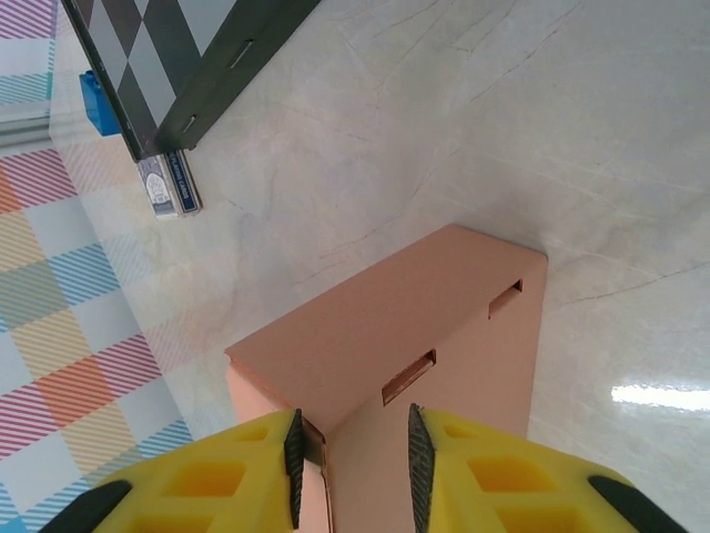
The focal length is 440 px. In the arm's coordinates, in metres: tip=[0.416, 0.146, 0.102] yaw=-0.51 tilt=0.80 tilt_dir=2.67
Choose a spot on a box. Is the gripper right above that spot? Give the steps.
Box: pixel (433, 328)
Spot straight below the gripper: (370, 422)
Error right in the picture ≈ -0.006 m (measured in the arm's xy plane; from this camera angle, the point appears right of the landing spot)
Error up in the picture ≈ 0.008 m
Picture right, in the arm's axes = (cos(yaw), sin(yaw)) = (cos(-0.51), sin(-0.51)) = (0.873, -0.488)
Picture up, in the arm's axes = (-sin(yaw), cos(yaw)) = (0.488, 0.873)
Move = error right × picture right + error up × picture up = -0.006 × (0.873, -0.488) + 0.008 × (0.488, 0.873) = (-0.001, 0.010) m
Goal = tip + move = (0.416, 0.146) + (-0.001, 0.010) = (0.415, 0.156) m
Length of the move = √((-0.001)² + 0.010²) = 0.010 m
Lined up (within 0.02 m)? 0.010 < 0.02, so yes
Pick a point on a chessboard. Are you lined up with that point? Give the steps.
Chessboard: pixel (171, 61)
Spot straight below the gripper: (370, 422)
Error right in the picture ≈ -0.175 m
Error up in the picture ≈ 0.067 m
Picture right, in the arm's axes = (cos(yaw), sin(yaw)) = (cos(-0.51), sin(-0.51)) = (0.873, -0.488)
Picture up, in the arm's axes = (-sin(yaw), cos(yaw)) = (0.488, 0.873)
Move = error right × picture right + error up × picture up = -0.175 × (0.873, -0.488) + 0.067 × (0.488, 0.873) = (-0.120, 0.144) m
Goal = tip + move = (0.416, 0.146) + (-0.120, 0.144) = (0.296, 0.290) m
Length of the move = √((-0.120)² + 0.144²) = 0.187 m
Lined up (within 0.02 m)? 0.187 ≥ 0.02, so no
